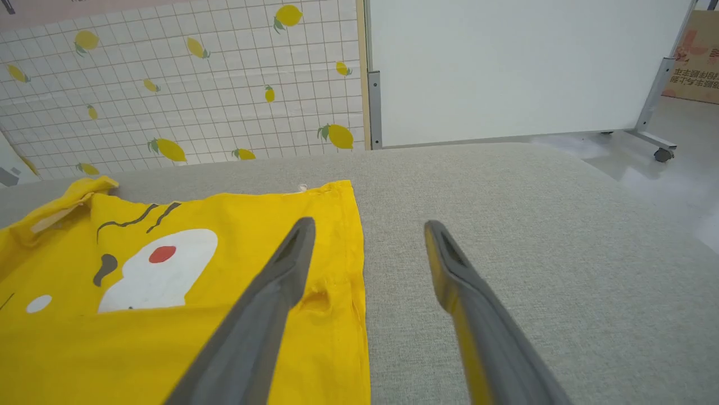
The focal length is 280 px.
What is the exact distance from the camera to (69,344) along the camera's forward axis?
0.18m

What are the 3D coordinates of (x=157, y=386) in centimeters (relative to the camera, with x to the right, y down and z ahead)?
(-12.5, 11.3, 16.4)

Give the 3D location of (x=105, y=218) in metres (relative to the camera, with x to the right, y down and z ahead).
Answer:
(-0.276, 0.017, 0.292)

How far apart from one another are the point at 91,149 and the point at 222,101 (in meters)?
0.52

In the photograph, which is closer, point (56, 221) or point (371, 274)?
point (371, 274)

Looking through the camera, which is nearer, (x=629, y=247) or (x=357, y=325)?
(x=357, y=325)

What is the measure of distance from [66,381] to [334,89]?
0.84 m

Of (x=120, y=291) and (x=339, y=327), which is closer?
(x=339, y=327)

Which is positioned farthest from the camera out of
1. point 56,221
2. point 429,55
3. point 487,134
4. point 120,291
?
point 487,134

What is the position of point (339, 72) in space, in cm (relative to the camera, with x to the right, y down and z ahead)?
(-6.1, -38.8, 82.5)

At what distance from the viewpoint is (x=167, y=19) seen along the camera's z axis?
72.6cm

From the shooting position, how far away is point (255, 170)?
409mm

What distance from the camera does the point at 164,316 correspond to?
0.20m

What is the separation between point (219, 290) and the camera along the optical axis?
218 mm

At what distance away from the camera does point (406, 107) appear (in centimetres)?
105.8

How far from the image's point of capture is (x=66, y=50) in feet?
2.44

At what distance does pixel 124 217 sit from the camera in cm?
30.2

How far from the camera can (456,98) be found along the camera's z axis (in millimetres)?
1045

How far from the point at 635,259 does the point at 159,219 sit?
0.47 metres

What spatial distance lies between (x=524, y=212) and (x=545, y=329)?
0.14 meters

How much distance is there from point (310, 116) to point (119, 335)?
0.80m

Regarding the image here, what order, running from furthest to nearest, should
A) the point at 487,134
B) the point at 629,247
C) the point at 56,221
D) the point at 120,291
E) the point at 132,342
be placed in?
the point at 487,134 > the point at 56,221 > the point at 629,247 > the point at 120,291 > the point at 132,342

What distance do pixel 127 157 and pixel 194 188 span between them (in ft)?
2.75
